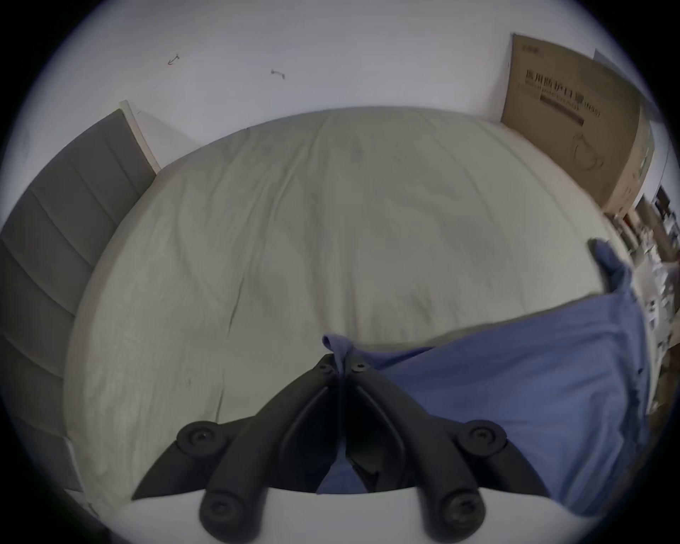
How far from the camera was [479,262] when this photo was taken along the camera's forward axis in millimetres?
160

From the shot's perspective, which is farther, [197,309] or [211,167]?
[211,167]

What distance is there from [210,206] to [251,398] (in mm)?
270

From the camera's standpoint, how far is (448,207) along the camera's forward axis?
0.203 metres

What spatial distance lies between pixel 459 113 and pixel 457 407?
2.874ft

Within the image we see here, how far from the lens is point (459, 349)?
0.380ft

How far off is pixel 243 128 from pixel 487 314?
2.679ft

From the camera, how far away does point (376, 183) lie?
235 mm

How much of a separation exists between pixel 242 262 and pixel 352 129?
1.232 ft

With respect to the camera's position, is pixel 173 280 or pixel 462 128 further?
pixel 462 128

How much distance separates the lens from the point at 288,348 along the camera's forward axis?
0.447 feet

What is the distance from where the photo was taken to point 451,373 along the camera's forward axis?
11.0 cm

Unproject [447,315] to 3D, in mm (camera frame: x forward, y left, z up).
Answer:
(139, -82, -33)

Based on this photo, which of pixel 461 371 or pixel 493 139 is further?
pixel 493 139

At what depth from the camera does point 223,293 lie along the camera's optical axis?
16.7 cm

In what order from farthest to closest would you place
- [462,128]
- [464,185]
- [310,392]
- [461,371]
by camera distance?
[462,128], [464,185], [461,371], [310,392]

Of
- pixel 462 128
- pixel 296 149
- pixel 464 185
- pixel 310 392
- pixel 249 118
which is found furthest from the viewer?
pixel 249 118

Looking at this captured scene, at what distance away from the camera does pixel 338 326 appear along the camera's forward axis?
14.3 centimetres

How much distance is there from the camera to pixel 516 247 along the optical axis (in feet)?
0.544

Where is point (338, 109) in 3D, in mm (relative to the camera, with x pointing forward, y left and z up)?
(512, 6, 528)

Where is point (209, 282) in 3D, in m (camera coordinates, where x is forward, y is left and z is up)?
(0.175, 0.131, -0.010)

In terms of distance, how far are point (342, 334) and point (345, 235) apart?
0.310ft

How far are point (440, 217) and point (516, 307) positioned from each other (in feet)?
0.393
